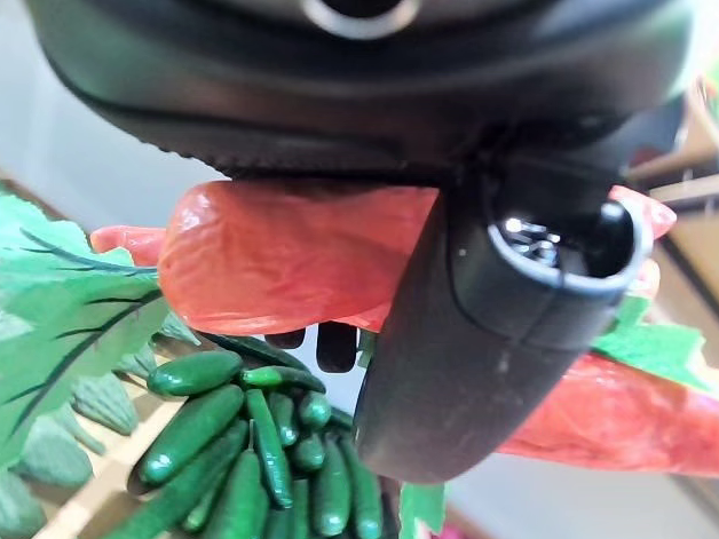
Input: What's the distance from my viewpoint to the spot at pixel (373, 507)?
Output: 42.0 centimetres
Input: What's the distance from my viewpoint to the spot at pixel (263, 470)?
Output: 38.6 centimetres
Input: What's the distance from my viewpoint to the spot at pixel (142, 18)?
Output: 4.0 centimetres
Input: What's the distance from my viewpoint to the spot at pixel (536, 119)?
Output: 4.6 centimetres
Input: What's the distance from my viewpoint to the spot at pixel (401, 357)?
Output: 6.7 centimetres
Input: What's the distance from my viewpoint to the spot at pixel (617, 129)?
Output: 4.6 centimetres
Input: Checking: how far is the spot at pixel (246, 239) from my camera right now?
Output: 8.2 centimetres
